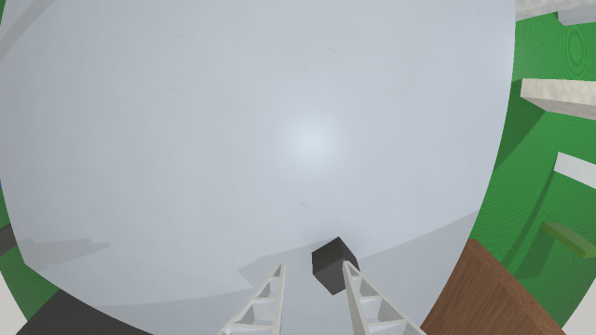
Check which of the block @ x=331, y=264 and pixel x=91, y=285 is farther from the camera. pixel x=91, y=285
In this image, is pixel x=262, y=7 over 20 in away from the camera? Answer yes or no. No.
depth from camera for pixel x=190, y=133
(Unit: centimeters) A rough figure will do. 30
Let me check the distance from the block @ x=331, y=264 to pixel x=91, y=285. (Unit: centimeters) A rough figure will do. 53
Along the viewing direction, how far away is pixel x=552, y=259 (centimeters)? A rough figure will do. 137
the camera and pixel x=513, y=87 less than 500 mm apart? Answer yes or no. No.
